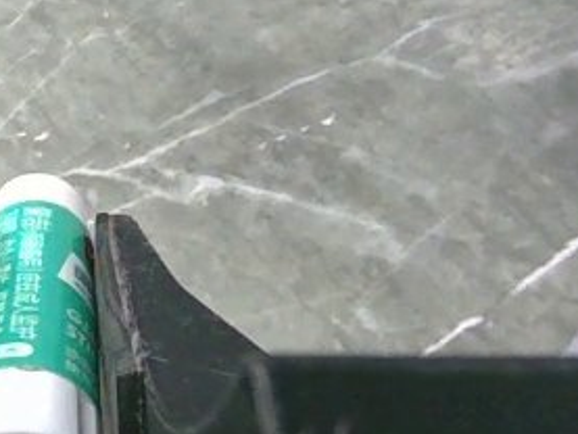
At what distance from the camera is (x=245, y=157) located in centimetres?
40.6

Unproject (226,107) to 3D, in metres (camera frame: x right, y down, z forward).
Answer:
(-0.029, -0.050, 0.418)

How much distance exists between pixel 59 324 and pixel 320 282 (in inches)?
10.57

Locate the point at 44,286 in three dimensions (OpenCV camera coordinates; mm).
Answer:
(-33, 10, 120)

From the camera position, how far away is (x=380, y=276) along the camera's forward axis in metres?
0.37

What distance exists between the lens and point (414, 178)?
38.2 cm

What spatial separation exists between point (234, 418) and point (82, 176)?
399 millimetres

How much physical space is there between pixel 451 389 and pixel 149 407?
42 mm

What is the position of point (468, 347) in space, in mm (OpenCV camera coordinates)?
(61, 46, 355)

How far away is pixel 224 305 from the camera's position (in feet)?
1.27

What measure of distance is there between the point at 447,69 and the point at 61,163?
0.599 ft

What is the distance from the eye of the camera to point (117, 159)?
0.43 meters

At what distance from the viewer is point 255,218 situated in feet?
1.30

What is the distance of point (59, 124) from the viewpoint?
44.3 cm

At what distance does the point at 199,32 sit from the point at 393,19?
0.09 metres

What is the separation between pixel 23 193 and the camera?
144mm

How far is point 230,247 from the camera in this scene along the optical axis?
39.5 centimetres
